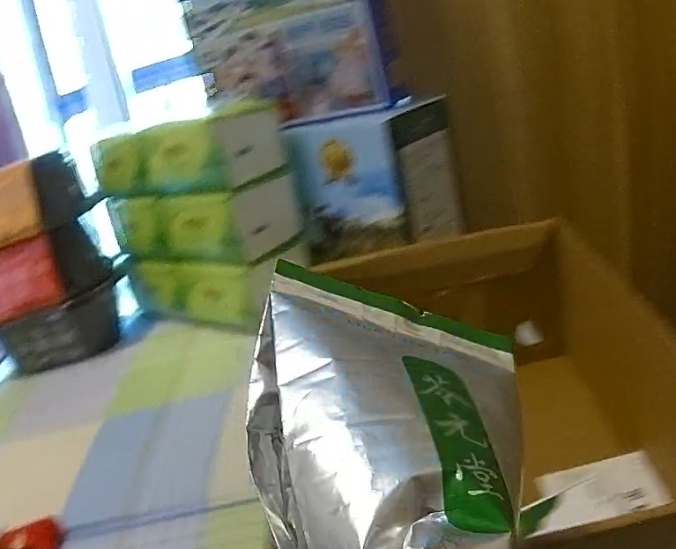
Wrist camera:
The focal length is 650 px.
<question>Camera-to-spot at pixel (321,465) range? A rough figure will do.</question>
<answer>125 mm</answer>
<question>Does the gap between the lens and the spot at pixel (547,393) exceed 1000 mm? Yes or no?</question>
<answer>no</answer>
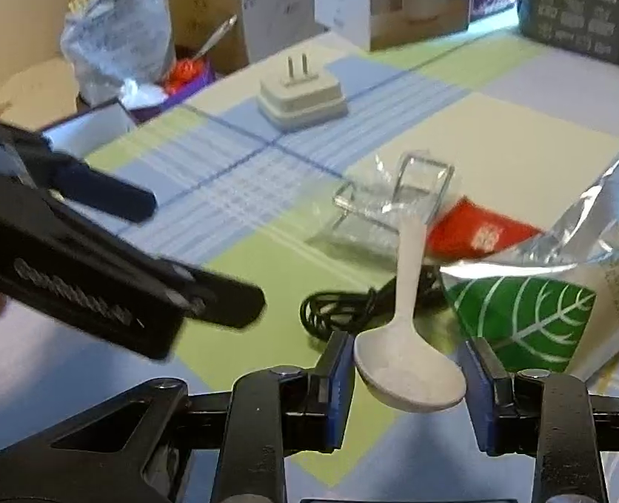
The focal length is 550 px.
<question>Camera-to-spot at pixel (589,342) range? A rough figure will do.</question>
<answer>223 mm</answer>
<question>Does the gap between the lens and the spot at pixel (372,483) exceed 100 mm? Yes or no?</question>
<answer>yes</answer>
